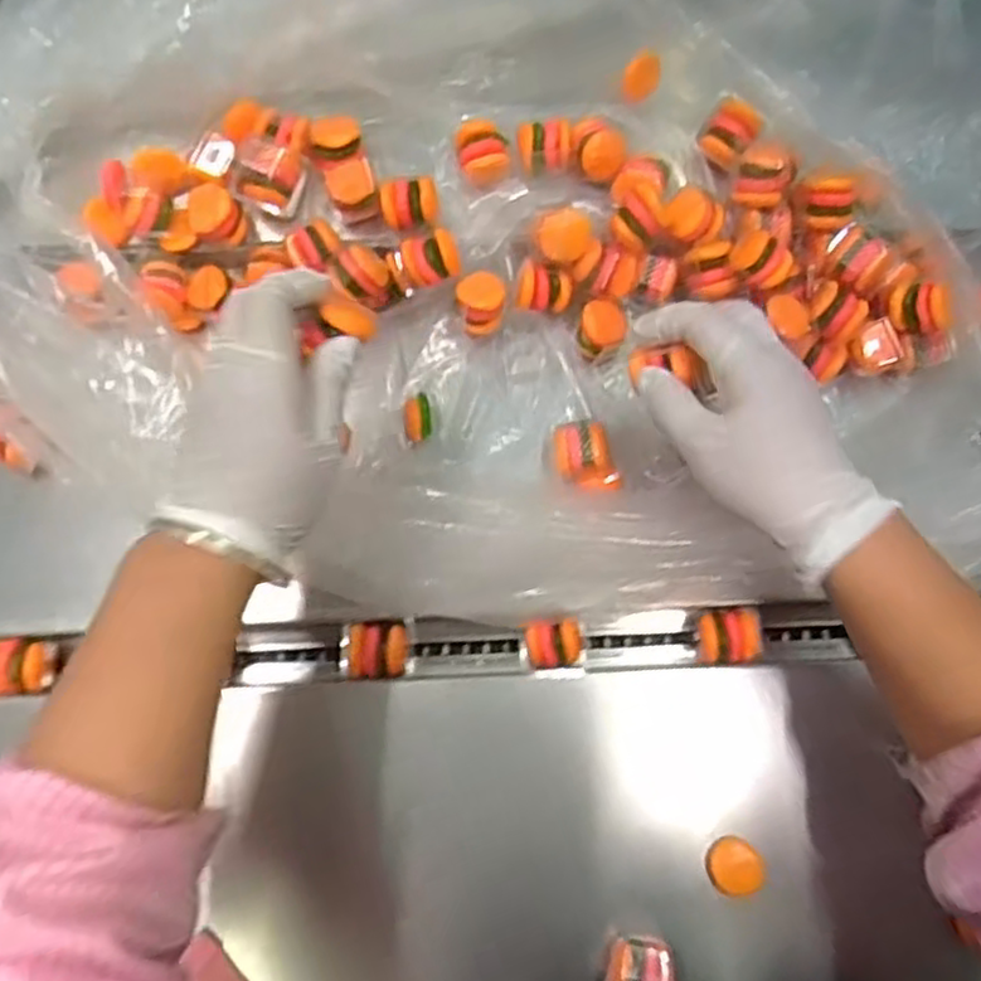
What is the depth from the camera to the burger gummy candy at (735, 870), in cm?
47.2
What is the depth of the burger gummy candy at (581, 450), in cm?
50.9
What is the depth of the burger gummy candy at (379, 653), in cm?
50.8
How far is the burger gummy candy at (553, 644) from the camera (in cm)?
50.6
